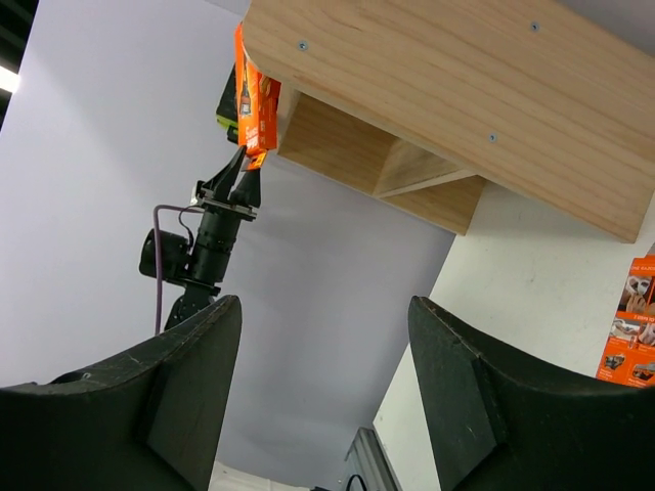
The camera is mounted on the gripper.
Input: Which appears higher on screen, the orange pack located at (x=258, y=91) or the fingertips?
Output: the orange pack located at (x=258, y=91)
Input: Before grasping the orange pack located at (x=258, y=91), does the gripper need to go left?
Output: yes
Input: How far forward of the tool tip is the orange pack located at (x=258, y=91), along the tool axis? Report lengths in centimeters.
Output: 38.3 cm
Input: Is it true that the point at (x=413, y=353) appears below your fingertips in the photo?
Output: yes
